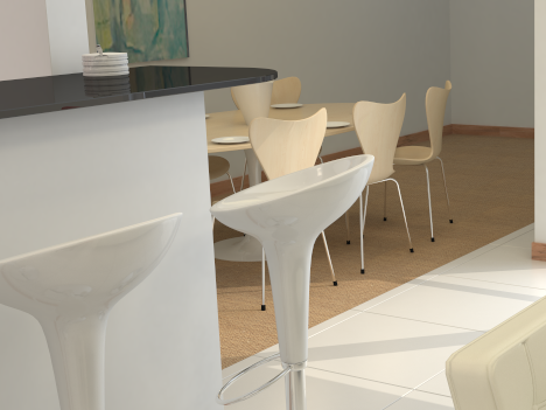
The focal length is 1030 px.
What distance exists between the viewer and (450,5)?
10157mm

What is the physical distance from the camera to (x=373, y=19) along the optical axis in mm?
9145

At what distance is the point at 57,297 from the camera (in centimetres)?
206

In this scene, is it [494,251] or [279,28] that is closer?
[494,251]

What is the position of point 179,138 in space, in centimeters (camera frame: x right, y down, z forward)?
(-26, -19, 294)

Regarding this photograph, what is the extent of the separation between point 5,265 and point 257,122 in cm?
280

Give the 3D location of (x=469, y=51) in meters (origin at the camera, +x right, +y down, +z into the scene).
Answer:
(1.95, -1.52, 10.12)

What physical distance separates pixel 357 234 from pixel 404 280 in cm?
110

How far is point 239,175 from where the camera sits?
7927 millimetres

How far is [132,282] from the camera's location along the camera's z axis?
2.13 meters

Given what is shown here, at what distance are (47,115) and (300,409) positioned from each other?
1.04m

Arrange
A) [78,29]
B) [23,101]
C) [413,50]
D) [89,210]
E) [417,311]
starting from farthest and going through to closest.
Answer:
[413,50] → [417,311] → [78,29] → [89,210] → [23,101]

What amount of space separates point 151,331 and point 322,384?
1153mm

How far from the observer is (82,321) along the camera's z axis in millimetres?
2176

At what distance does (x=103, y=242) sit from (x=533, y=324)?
33.1 inches

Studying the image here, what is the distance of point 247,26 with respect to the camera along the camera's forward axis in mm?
7848

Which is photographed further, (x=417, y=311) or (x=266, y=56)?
(x=266, y=56)

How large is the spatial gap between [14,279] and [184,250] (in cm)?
101

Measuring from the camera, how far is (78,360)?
2211 mm

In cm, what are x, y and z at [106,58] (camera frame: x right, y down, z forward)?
(-51, -45, 326)

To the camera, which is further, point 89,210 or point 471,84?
point 471,84

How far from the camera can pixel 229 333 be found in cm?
458

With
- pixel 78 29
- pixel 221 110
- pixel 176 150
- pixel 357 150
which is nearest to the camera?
pixel 176 150
